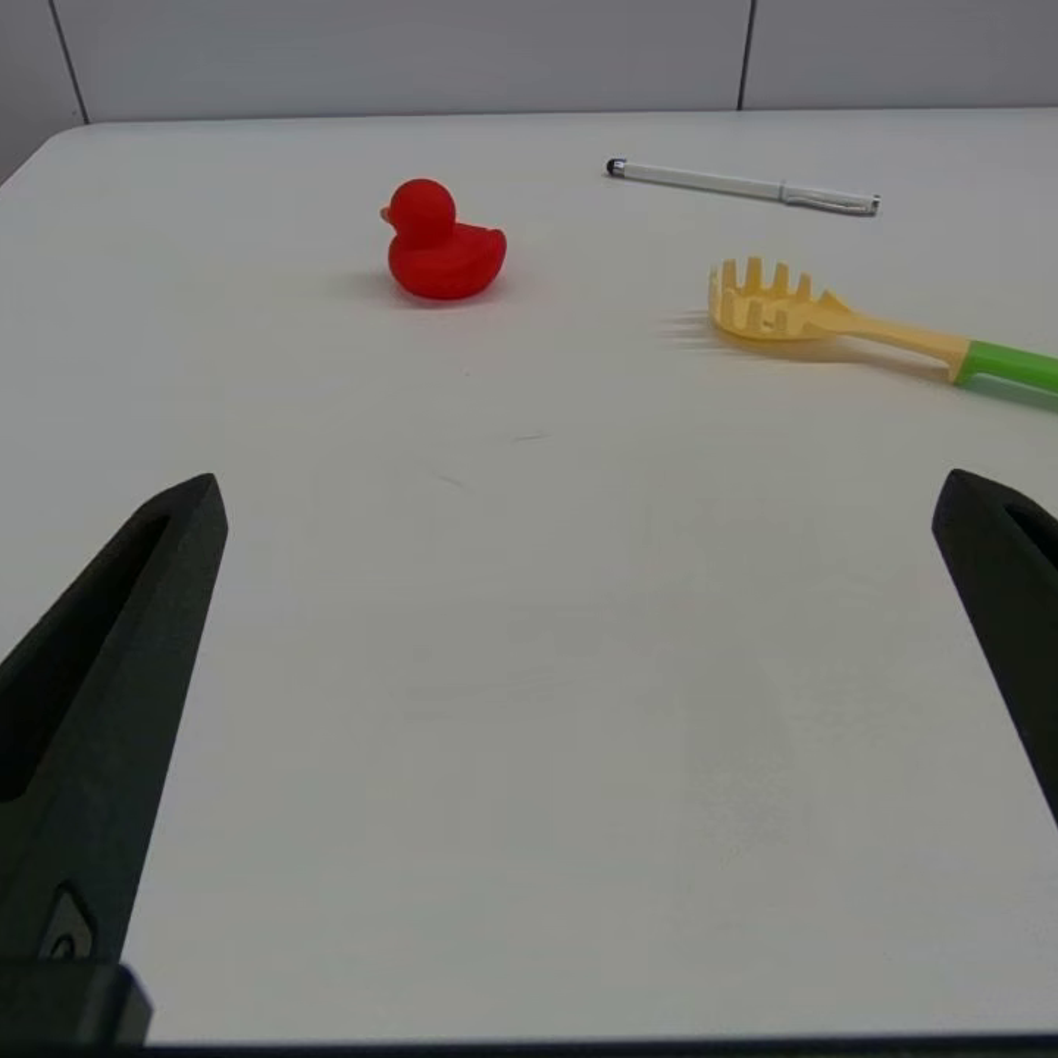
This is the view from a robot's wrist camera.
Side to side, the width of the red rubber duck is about 0.034 m.
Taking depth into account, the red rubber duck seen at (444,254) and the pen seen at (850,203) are 0.220 m apart.
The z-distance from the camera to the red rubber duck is 0.390 m.
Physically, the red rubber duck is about 0.051 m in length.
